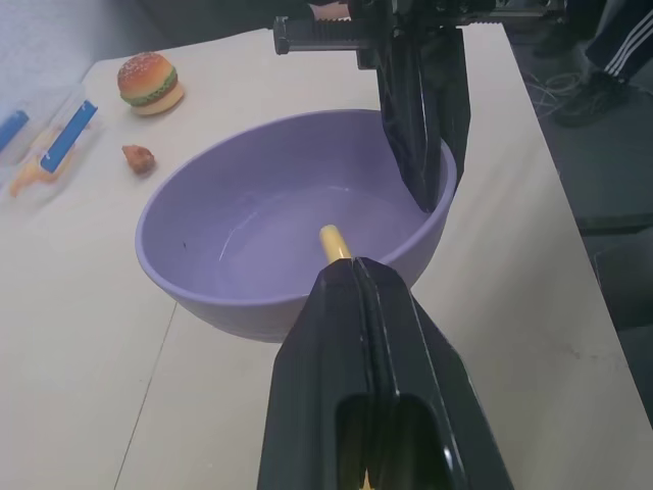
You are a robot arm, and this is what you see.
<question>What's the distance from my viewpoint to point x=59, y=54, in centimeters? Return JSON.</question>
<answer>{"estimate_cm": 73.2}</answer>
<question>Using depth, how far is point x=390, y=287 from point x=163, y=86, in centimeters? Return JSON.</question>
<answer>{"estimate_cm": 62.0}</answer>
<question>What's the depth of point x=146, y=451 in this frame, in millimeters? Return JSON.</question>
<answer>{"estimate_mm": 298}</answer>
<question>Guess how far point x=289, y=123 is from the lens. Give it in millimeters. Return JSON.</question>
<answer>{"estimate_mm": 214}</answer>
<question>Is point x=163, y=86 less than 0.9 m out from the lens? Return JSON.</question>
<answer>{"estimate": true}</answer>
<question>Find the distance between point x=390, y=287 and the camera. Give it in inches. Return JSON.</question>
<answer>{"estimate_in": 2.9}</answer>
